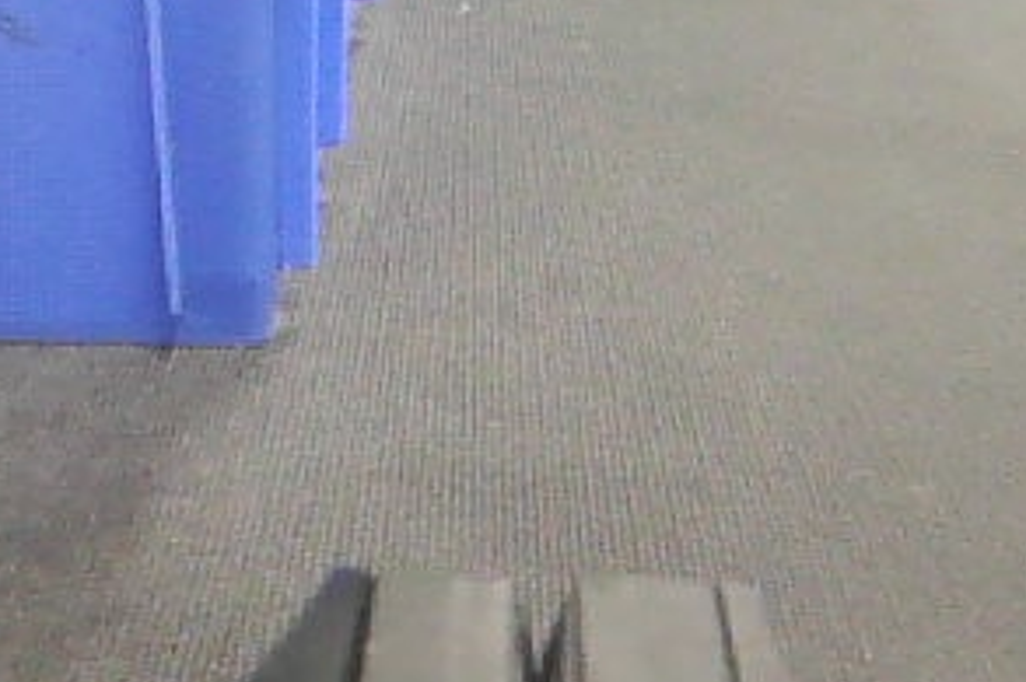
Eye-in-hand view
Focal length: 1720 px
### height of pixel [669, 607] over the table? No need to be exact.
approx. 148 mm

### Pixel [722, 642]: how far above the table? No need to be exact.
approx. 148 mm

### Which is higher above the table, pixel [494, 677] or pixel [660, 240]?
pixel [494, 677]

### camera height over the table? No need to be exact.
approx. 210 mm

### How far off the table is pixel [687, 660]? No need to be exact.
approx. 148 mm

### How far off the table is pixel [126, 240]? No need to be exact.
approx. 32 mm

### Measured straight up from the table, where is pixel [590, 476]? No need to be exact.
approx. 0 mm

